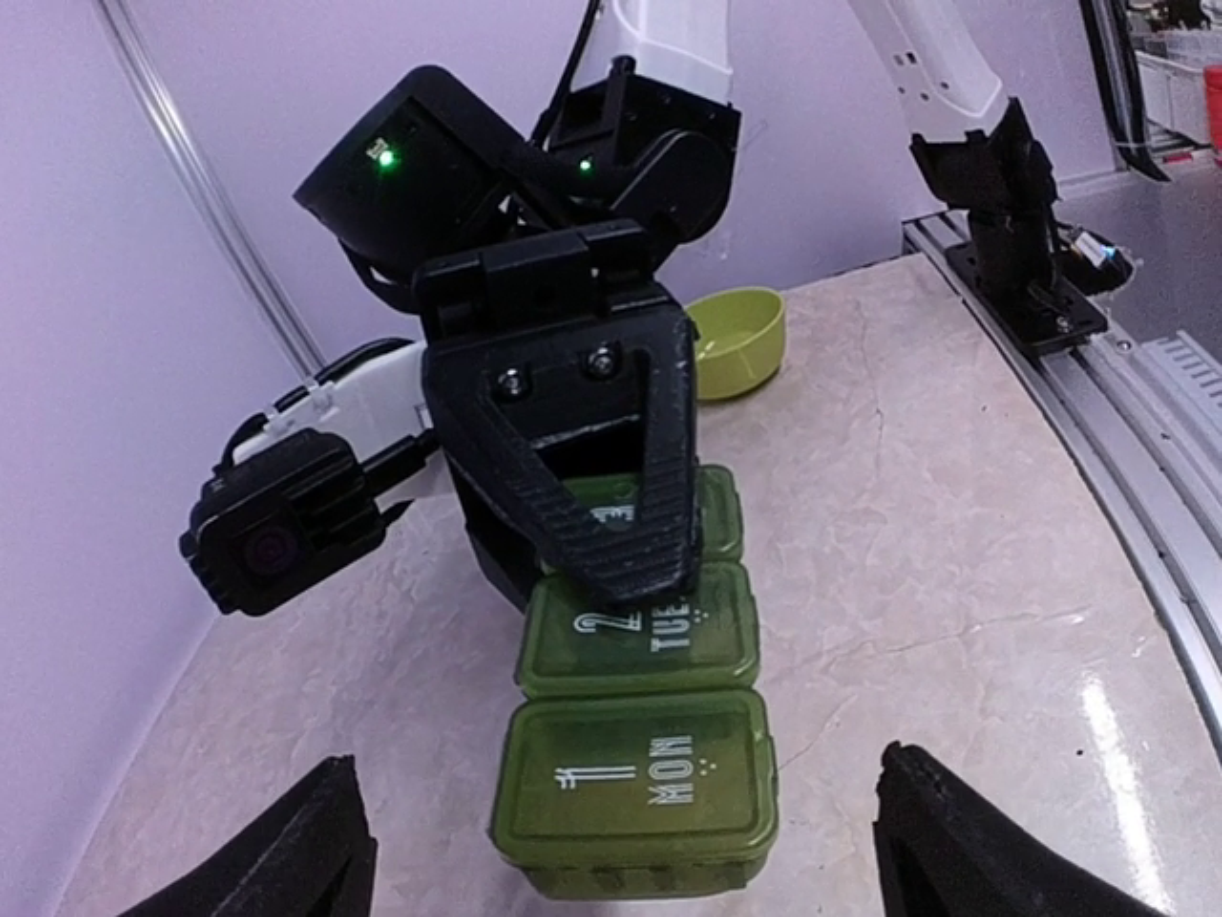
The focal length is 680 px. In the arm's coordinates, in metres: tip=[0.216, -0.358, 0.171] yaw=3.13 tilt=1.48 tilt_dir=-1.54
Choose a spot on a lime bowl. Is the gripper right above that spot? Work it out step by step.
Lime bowl: pixel (732, 358)
Where the gripper would land: (621, 793)
Gap right in the image ≈ 0.039 m
Gap up in the image ≈ 0.377 m
Image right, in the arm's axes = (cos(yaw), sin(yaw)) = (cos(3.13), sin(3.13)) = (-1.000, 0.012)
Image up, in the arm's axes = (-sin(yaw), cos(yaw)) = (-0.012, -1.000)
Move = gap right × image right + gap up × image up = 0.039 × (-1.000, 0.012) + 0.377 × (-0.012, -1.000) = (-0.044, -0.377) m
Goal = tip + move = (0.216, -0.358) + (-0.044, -0.377) = (0.172, -0.735) m
Distance to move = √((-0.044)² + (-0.377)²) = 0.380 m
Lined up (within 0.02 m)? 0.380 ≥ 0.02, so no
